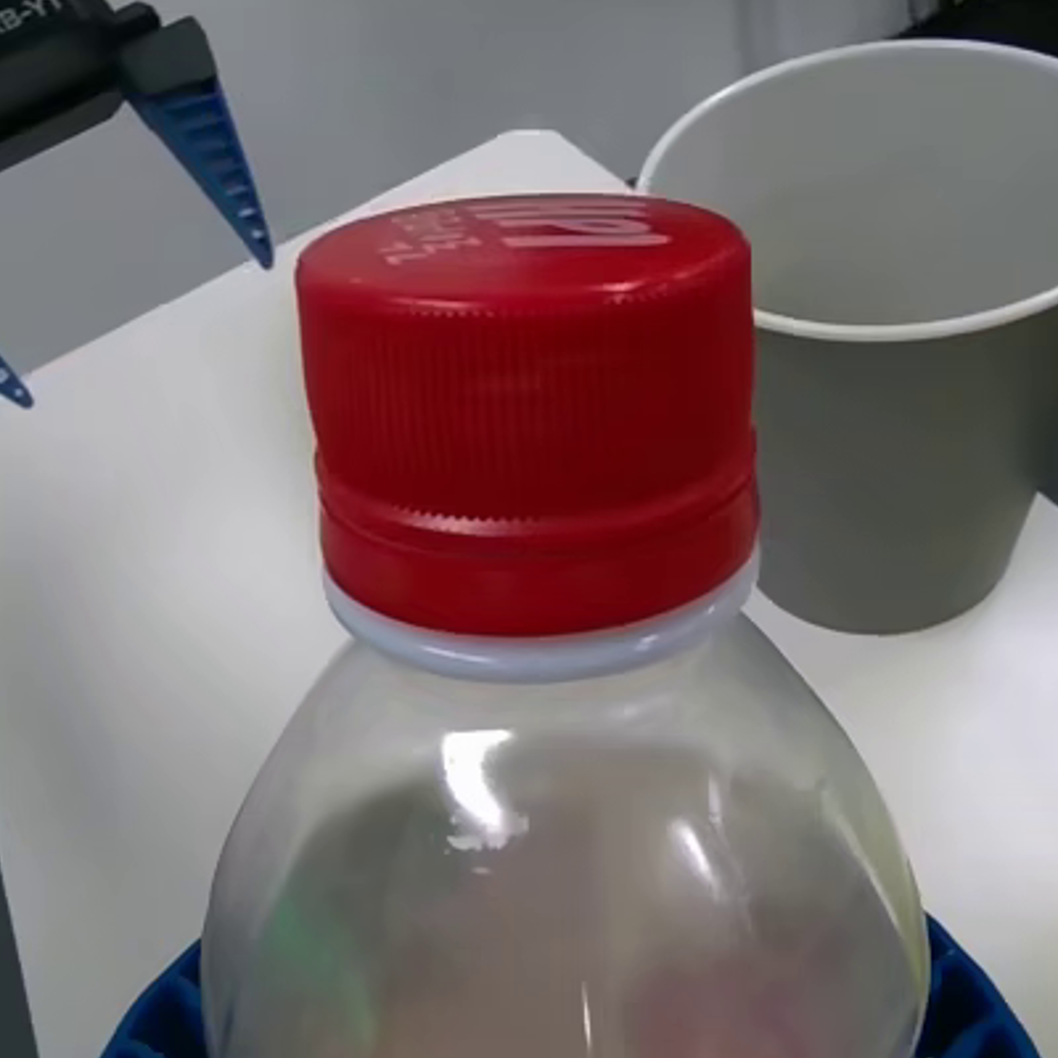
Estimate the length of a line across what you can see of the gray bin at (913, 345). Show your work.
Physical span ~ 25.4 cm
Edge pixels: (864, 46), (1017, 544)
Span in pixels = sqrt((1017 - 864)**2 + (544 - 46)**2) = 521 px
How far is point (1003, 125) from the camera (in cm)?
48.2
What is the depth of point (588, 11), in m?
1.883
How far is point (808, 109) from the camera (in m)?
0.503
